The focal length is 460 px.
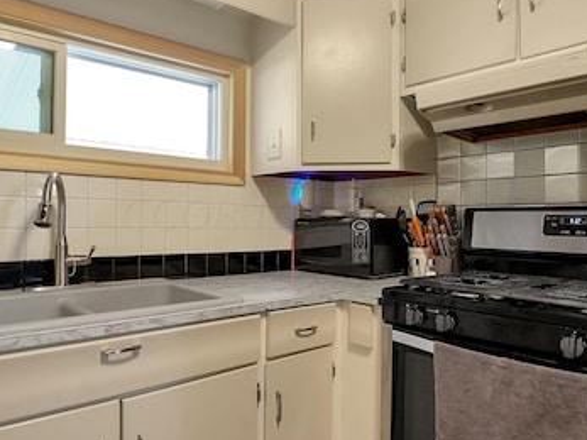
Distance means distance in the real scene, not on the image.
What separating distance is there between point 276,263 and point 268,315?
2.87 ft

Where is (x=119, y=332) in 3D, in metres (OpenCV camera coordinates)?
(-0.44, 0.28, 1.10)

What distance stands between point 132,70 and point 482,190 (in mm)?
1598

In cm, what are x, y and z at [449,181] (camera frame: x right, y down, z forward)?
(68, -17, 217)

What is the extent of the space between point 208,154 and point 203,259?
533 mm

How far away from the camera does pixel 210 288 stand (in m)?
1.72

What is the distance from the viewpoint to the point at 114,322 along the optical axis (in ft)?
3.61

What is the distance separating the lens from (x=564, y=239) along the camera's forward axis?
1.76 m

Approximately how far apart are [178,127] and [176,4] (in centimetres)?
54

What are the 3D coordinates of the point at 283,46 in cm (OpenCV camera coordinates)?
(-6, -80, 210)

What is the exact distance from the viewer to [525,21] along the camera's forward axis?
1710 millimetres

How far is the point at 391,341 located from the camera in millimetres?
1558

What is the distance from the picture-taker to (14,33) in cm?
151

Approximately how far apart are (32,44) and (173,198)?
31.4 inches

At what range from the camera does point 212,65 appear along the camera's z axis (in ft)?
6.88

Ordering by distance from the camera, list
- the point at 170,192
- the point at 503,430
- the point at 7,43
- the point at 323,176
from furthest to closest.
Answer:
1. the point at 323,176
2. the point at 170,192
3. the point at 7,43
4. the point at 503,430

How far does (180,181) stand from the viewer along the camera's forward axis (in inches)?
77.2

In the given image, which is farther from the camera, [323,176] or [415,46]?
[323,176]

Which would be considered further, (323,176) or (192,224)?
(323,176)

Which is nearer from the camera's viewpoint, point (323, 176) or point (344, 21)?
point (344, 21)

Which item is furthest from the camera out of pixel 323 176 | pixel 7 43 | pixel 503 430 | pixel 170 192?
pixel 323 176

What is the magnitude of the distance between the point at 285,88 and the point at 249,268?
0.86 meters

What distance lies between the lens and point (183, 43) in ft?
6.50
